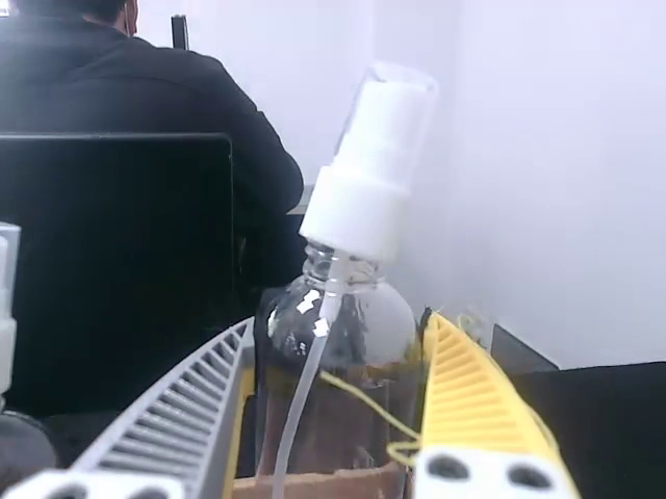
How far is the surface at column 383, row 192 located from the surface at column 49, row 299 in inches? Roughly is fine. -> 17
how far away is the capped bottle near column 349, row 313 from the camera in this shot
Report lengths in inches. Roughly is fine. -> 5
Is the surface at column 165, row 239 less than 10 in from the camera? -> No
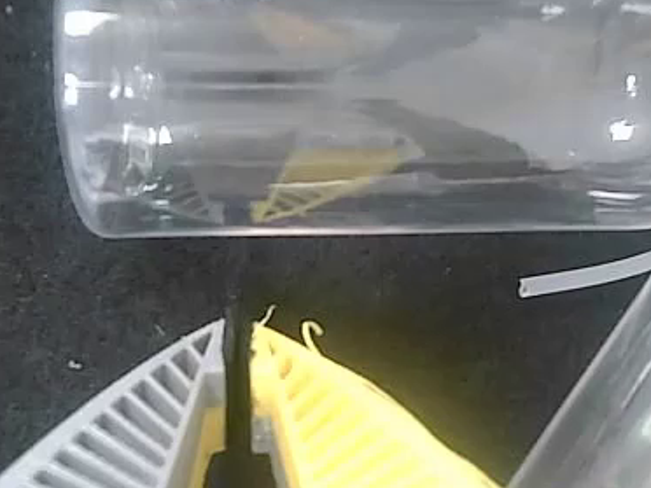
how far away is the surface at column 443, row 287 from the camera in this shot
Report lengths in inches. Roughly is fine. -> 5
Is the surface at column 168, row 282 less than 10 in from the camera? -> Yes
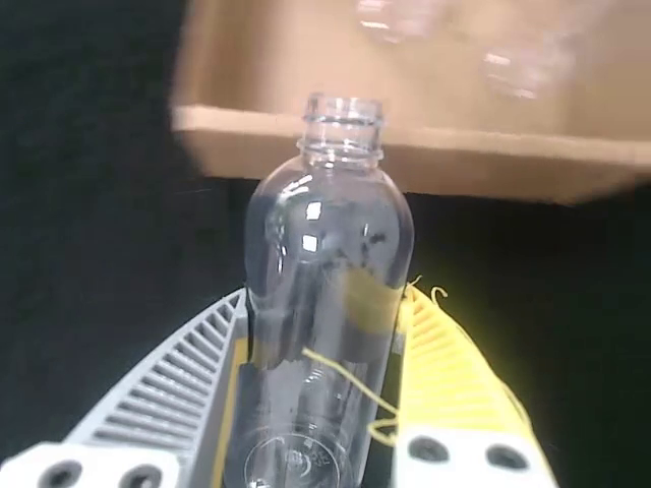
how far away is the uncapped bottle near column 332, row 204 from the camera in this shot
Report lengths in inches. Roughly is fine. -> 4
Is the box near column 427, row 168 less than 4 in from the camera? -> No
